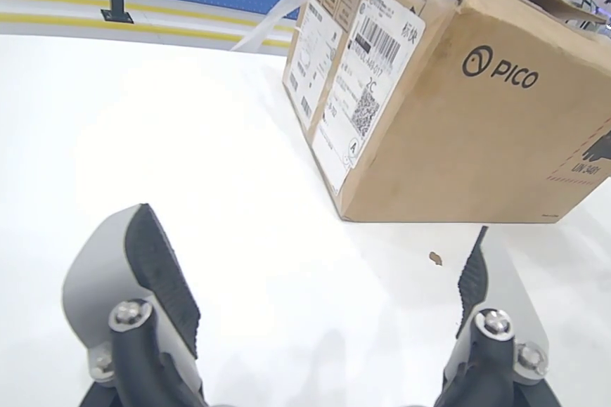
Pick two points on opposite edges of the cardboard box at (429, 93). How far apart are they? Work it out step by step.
Real span ≈ 35.7 cm
Edge pixels: (299, 16), (591, 190)
Span in pixels = √((591 − 299)² + (190 − 16)²) = 340 px
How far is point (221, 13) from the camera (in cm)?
198.2
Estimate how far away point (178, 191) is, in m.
0.242
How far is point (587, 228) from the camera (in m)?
0.419
